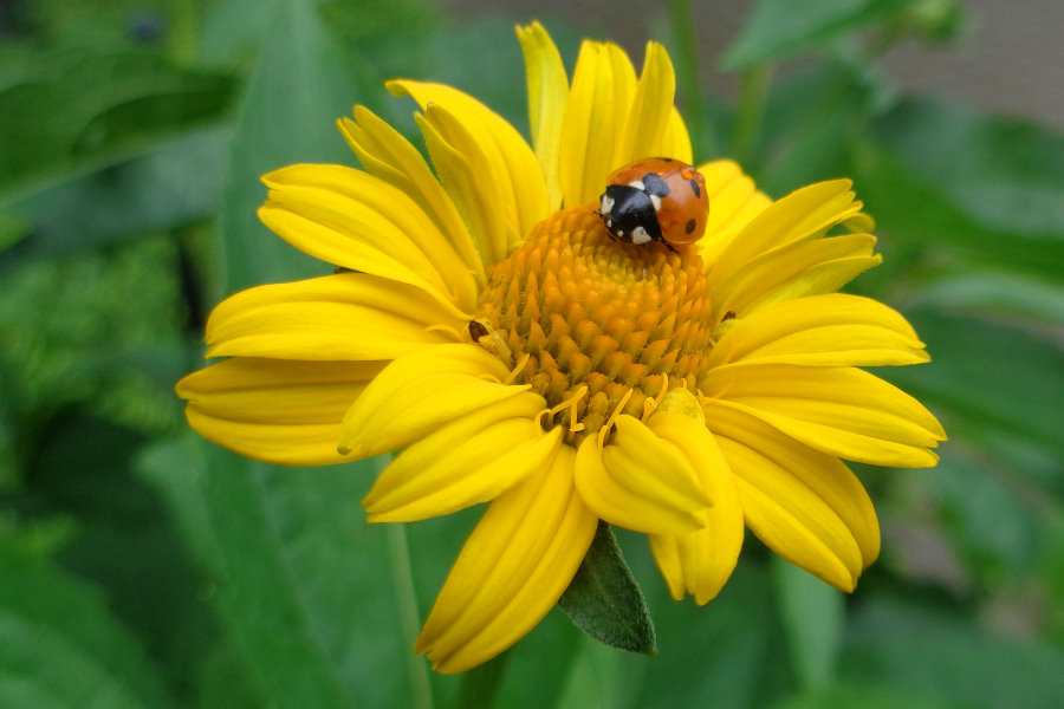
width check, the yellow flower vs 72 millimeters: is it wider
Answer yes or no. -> No
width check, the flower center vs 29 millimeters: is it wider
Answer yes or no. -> No
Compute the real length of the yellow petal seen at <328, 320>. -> 15 millimeters
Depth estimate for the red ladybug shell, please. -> 88 millimeters
